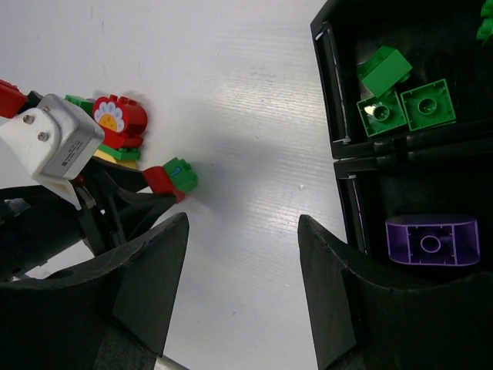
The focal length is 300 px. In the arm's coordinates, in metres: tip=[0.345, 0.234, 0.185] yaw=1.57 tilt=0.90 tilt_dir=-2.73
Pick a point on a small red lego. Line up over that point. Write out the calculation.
Small red lego: at (12, 99)
Going straight down, the gripper lands at: (325, 190)
Error right in the image ≈ -0.146 m
Error up in the image ≈ 0.067 m
Image right, in the arm's axes = (cos(yaw), sin(yaw)) = (cos(1.57), sin(1.57)) = (0.001, 1.000)
Image up, in the arm's axes = (-sin(yaw), cos(yaw)) = (-1.000, 0.001)
Move = error right × image right + error up × image up = -0.146 × (0.001, 1.000) + 0.067 × (-1.000, 0.001) = (-0.067, -0.146) m
New position = tip + move = (0.345, 0.234) + (-0.067, -0.146) = (0.278, 0.088) m
Length of the move = √((-0.067)² + (-0.146)²) = 0.161 m
Lined up to begin with (within 0.02 m)? 0.161 ≥ 0.02, so no
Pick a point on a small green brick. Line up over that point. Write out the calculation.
Small green brick: at (428, 107)
Going straight down, the gripper lands at: (325, 190)
Error right in the image ≈ 0.085 m
Error up in the image ≈ 0.070 m
Image right, in the arm's axes = (cos(yaw), sin(yaw)) = (cos(1.57), sin(1.57)) = (0.001, 1.000)
Image up, in the arm's axes = (-sin(yaw), cos(yaw)) = (-1.000, 0.001)
Move = error right × image right + error up × image up = 0.085 × (0.001, 1.000) + 0.070 × (-1.000, 0.001) = (-0.070, 0.085) m
New position = tip + move = (0.345, 0.234) + (-0.070, 0.085) = (0.275, 0.319) m
Length of the move = √((-0.070)² + 0.085²) = 0.110 m
Lined up to begin with (within 0.02 m)? 0.110 ≥ 0.02, so no
